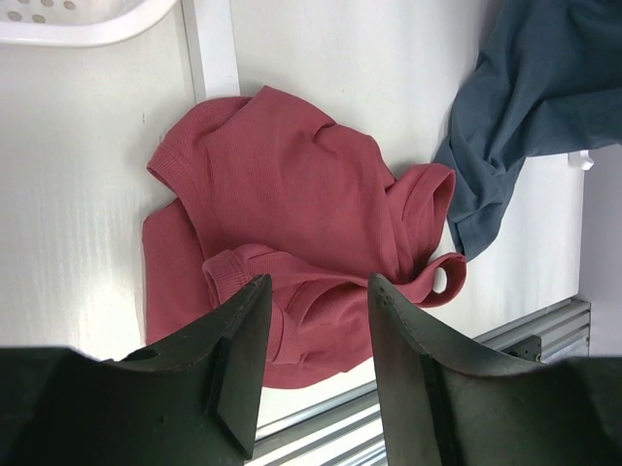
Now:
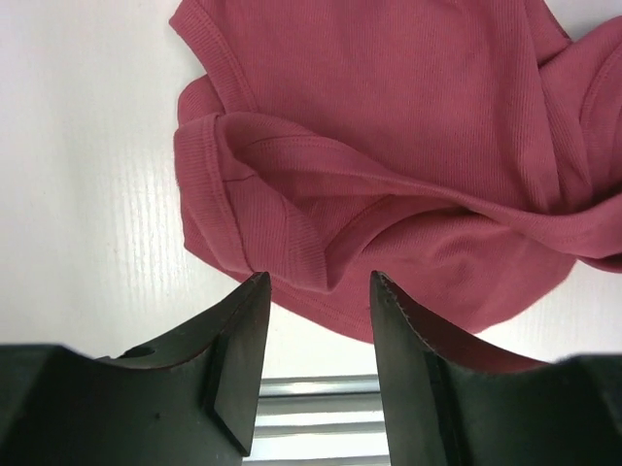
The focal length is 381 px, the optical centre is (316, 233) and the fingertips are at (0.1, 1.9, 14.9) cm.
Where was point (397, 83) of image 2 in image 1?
[310, 206]
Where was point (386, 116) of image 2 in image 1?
[304, 228]
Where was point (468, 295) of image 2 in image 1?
[359, 340]
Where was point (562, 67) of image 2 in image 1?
[394, 194]
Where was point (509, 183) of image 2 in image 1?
[375, 265]
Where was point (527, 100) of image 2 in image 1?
[383, 214]
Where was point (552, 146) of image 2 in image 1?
[394, 240]
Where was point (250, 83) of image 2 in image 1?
[216, 211]
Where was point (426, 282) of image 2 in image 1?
[334, 335]
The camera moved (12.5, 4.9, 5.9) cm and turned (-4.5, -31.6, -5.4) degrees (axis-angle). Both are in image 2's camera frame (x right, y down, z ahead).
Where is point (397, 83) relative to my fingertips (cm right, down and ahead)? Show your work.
Same point in image 1: (310, 206)
Lens distortion: small
With the camera's turn undone = (310, 206) rotated by (4.5, 31.6, 5.4) degrees = (548, 179)
Disparity in x = 548 - 397 = 151 px
Pixels from centre = 548 - 316 = 232 px
Depth = (focal length · move right - pixels from centre · move ahead) / disparity = (381 · 12.5 - 232 · 5.9) / 151 = (4762.5 - 1368.8) / 151 = 3393.7 / 151 = 22.5 cm
Right of the camera = (x - centre x) · depth / focal length = (397 - 316) · 22.5 / 381 = 4.8 cm
Down from the camera = (y - centre y) · depth / focal length = (83 - 233) · 22.5 / 381 = -8.9 cm
Offset = (right, down, depth) - fingertips = (4.8, -8.9, 22.5) - (0.1, 1.9, 14.9) = (4.7, -10.8, 7.6) cm
Between the fingers? no
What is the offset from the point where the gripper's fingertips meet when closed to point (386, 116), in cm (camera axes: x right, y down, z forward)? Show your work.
Same point in image 1: (304, 228)
Lens distortion: small
With the camera's turn undone = (304, 228) rotated by (4.5, 31.6, 5.4) degrees = (537, 204)
Disparity in x = 537 - 386 = 151 px
Pixels from centre = 537 - 316 = 221 px
Depth = (focal length · move right - pixels from centre · move ahead) / disparity = (381 · 12.5 - 221 · 5.9) / 151 = (4762.5 - 1303.9) / 151 = 3458.6 / 151 = 22.9 cm
Right of the camera = (x - centre x) · depth / focal length = (386 - 316) · 22.9 / 381 = 4.2 cm
Down from the camera = (y - centre y) · depth / focal length = (116 - 233) · 22.9 / 381 = -7.0 cm
Offset = (right, down, depth) - fingertips = (4.2, -7.0, 22.9) - (0.1, 1.9, 14.9) = (4.1, -8.9, 8.0) cm
Between the fingers? no
